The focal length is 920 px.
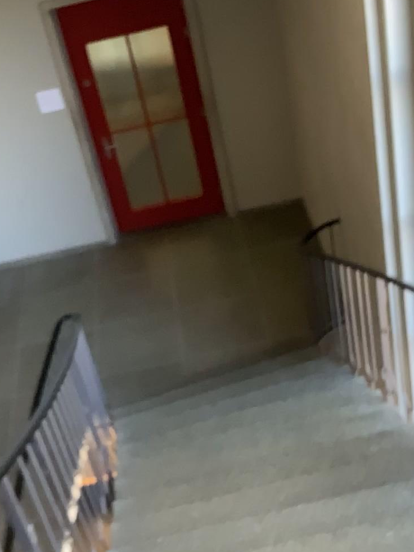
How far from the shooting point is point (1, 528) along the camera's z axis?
2645 mm

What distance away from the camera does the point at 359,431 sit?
482 centimetres

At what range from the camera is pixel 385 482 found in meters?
4.08

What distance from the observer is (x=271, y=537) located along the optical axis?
3.76 meters

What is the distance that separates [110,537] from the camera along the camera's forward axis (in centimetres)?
406
